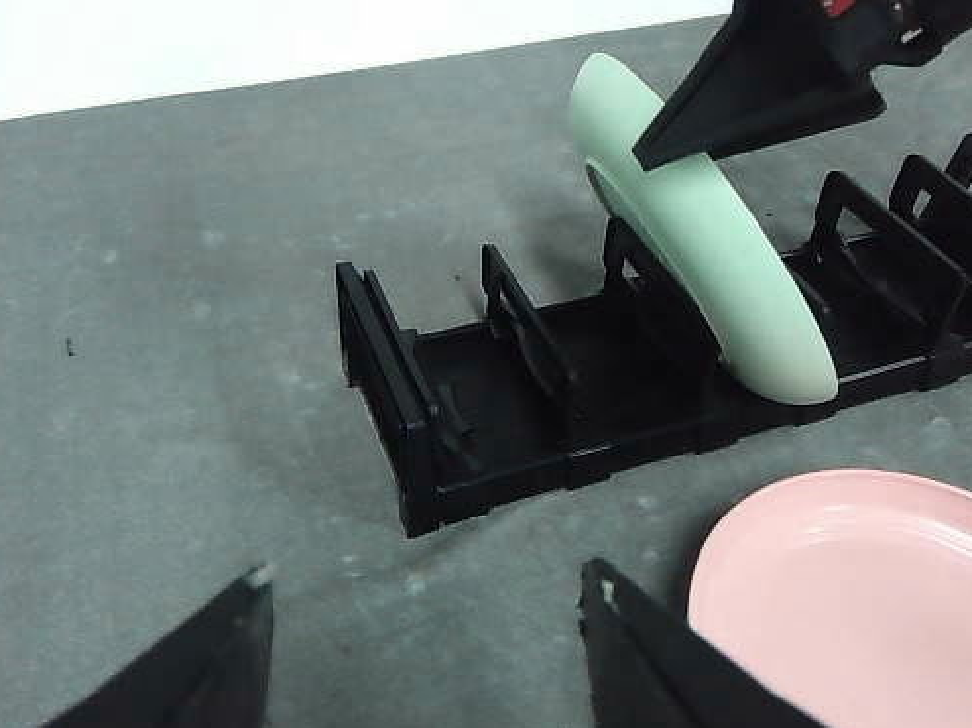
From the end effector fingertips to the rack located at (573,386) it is 0.296 metres.
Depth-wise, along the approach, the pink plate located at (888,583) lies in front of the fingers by 0.239 metres.
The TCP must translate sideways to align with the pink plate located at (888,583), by 0.204 metres to the right.
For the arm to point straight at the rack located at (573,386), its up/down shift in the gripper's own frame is 0.077 metres down.
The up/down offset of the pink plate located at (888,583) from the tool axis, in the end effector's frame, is 0.156 metres down.
